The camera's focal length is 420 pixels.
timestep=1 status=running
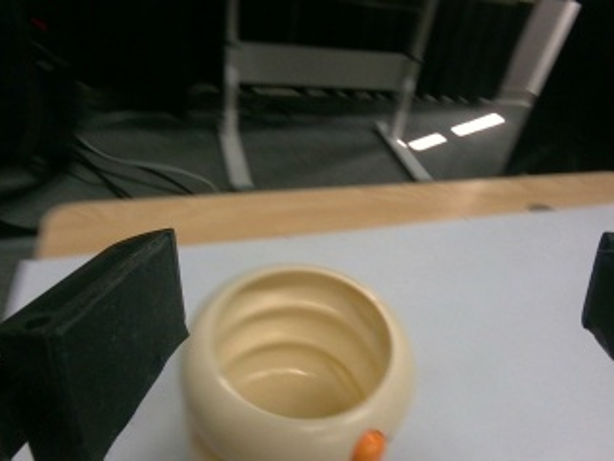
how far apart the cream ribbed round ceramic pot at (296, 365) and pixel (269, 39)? about 1.756 m
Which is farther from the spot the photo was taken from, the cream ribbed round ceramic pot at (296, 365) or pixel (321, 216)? pixel (321, 216)
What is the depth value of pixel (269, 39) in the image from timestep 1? about 1.771 m
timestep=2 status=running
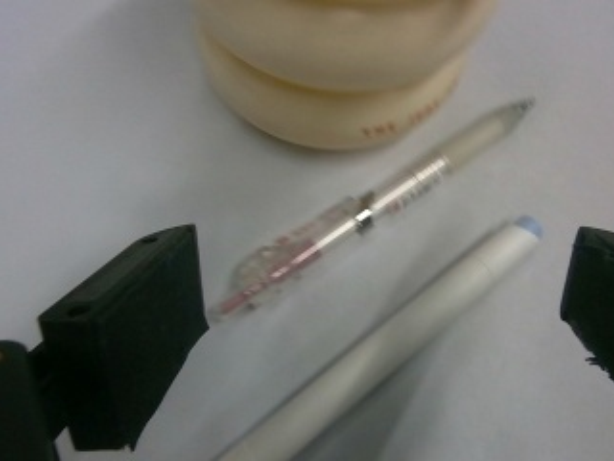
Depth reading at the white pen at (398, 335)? about 0.137 m
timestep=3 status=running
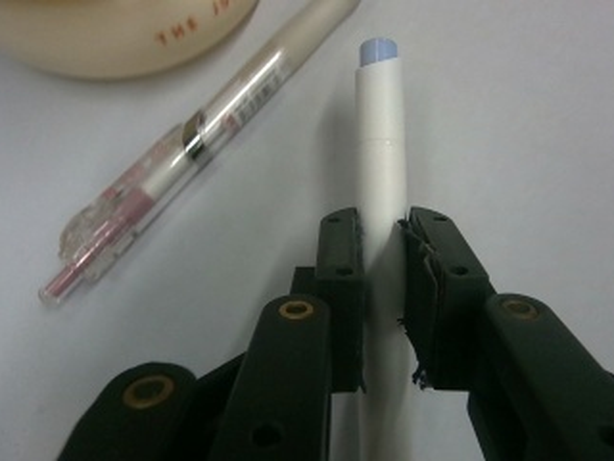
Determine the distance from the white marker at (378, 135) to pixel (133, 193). about 0.071 m
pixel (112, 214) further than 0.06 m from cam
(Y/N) Y
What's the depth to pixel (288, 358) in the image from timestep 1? about 0.261 m
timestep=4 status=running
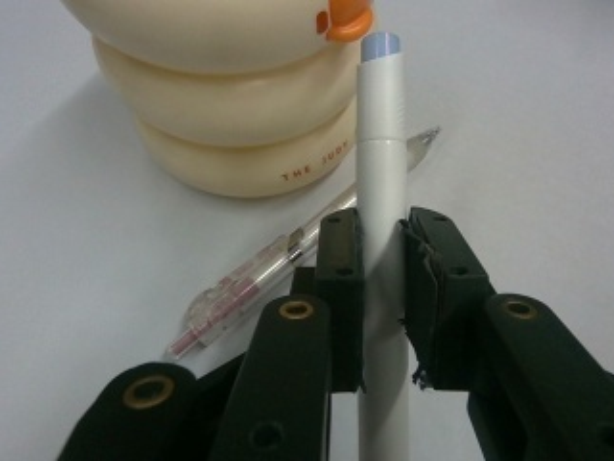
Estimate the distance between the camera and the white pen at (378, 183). about 0.092 m
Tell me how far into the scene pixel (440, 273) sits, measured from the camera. about 0.076 m
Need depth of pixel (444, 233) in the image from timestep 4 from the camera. about 0.088 m
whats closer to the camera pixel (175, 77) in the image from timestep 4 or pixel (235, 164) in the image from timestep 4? pixel (175, 77) in the image from timestep 4
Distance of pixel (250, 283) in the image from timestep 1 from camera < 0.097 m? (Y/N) N
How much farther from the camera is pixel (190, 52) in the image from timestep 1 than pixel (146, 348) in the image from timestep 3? 1.580 m
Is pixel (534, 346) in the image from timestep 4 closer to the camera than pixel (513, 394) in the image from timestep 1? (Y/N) Y
